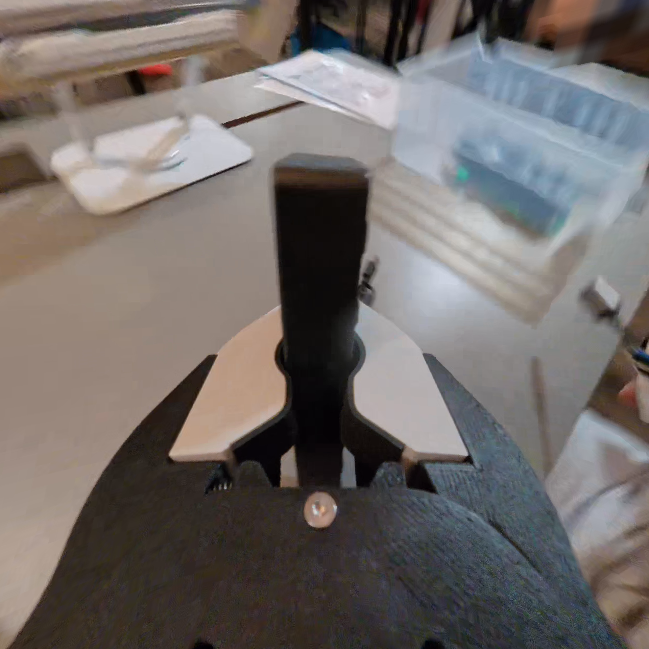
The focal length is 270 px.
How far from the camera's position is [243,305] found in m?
0.266

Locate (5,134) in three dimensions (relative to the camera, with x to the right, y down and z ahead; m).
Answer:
(-0.455, -0.272, 0.388)

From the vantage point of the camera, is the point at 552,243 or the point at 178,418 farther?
the point at 552,243

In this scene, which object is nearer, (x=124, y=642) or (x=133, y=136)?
(x=124, y=642)

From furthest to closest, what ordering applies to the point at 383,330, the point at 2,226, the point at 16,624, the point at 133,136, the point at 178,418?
the point at 133,136, the point at 2,226, the point at 16,624, the point at 383,330, the point at 178,418

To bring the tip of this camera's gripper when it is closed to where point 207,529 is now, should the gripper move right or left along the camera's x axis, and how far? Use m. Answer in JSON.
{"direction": "left", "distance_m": 0.019}

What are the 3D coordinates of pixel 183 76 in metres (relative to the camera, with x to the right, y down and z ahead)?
(-0.177, -0.312, 0.342)

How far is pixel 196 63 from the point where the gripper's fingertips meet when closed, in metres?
0.367

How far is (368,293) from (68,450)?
0.893 feet

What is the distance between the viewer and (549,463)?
21.3 cm

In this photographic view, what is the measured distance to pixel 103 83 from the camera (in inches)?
82.67

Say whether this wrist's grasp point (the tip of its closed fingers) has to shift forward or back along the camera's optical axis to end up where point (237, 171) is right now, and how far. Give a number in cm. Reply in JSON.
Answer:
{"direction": "forward", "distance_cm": 23.7}

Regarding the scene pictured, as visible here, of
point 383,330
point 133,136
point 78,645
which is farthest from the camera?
point 133,136

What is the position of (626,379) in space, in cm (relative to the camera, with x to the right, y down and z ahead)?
(43.4, 7.8, 39.1)

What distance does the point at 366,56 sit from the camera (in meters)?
2.733

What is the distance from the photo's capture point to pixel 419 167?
15.92 inches

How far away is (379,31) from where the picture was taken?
313.9 centimetres

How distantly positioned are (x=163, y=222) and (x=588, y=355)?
1.551 feet

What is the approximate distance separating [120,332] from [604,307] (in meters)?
0.493

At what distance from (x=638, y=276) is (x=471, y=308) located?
23.1 cm

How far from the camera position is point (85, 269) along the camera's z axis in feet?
0.896

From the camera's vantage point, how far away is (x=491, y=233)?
350 mm

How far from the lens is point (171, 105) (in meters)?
0.465

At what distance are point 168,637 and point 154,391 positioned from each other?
0.212 metres

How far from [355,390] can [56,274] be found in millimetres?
338

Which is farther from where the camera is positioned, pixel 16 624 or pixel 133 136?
pixel 133 136

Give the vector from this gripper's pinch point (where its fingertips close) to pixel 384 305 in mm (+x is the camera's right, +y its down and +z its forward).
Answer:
(63, -11, 135)
